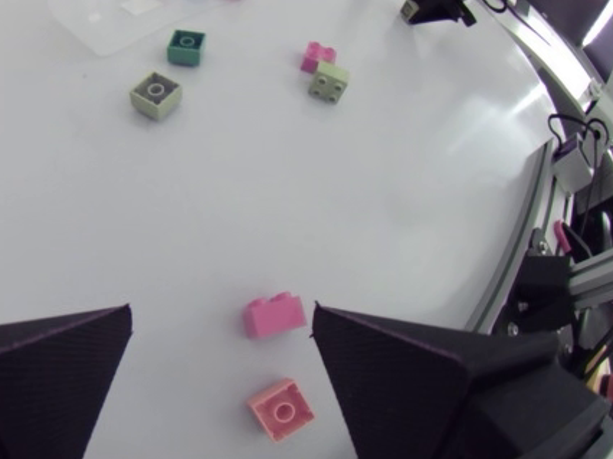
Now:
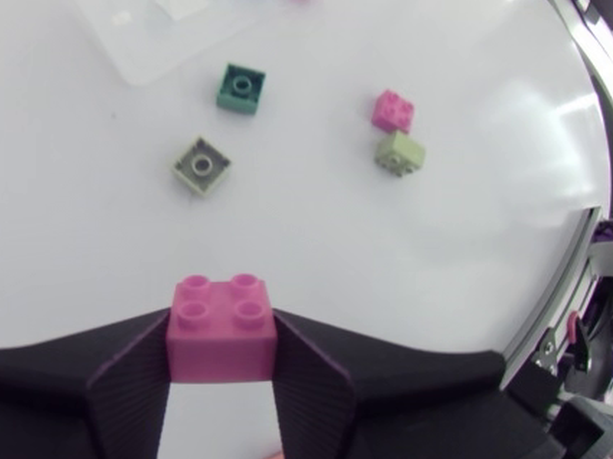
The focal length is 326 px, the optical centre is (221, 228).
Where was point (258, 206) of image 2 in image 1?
[206, 125]
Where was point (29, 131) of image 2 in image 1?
[11, 93]
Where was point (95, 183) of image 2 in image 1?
[64, 120]
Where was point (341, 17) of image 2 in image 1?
[268, 7]
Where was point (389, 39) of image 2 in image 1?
[310, 19]
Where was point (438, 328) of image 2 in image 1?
[413, 234]
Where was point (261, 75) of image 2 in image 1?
[201, 35]
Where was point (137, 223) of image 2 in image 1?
[98, 145]
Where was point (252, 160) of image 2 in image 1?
[200, 97]
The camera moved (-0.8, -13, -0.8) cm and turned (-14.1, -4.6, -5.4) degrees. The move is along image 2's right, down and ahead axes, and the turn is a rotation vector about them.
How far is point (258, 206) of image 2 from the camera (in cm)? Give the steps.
In image 1: (206, 125)
Lens distortion: small
With the camera's turn undone = (206, 125) rotated by (14.1, 4.6, 5.4) degrees = (247, 27)
Disparity in y = 27 - 206 = -179 px
Pixels from centre = 27 - 228 = -201 px
Depth = (focal length × move down - pixels from centre × move ahead) / disparity = (326 × (-13) - (-201) × (-0.8)) / (-179) = (-4238 - 160.8) / (-179) = -4398.8 / (-179) = 24.6 cm
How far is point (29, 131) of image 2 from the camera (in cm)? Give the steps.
In image 1: (11, 93)
Lens distortion: too large to triangulate
Depth ≈ 23.6 cm
